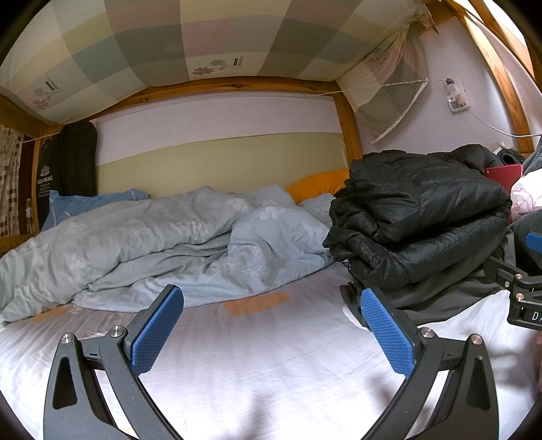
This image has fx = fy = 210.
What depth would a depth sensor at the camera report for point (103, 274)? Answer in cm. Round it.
42 cm.

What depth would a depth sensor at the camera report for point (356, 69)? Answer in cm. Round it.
85 cm.

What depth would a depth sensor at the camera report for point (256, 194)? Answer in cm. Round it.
78 cm.

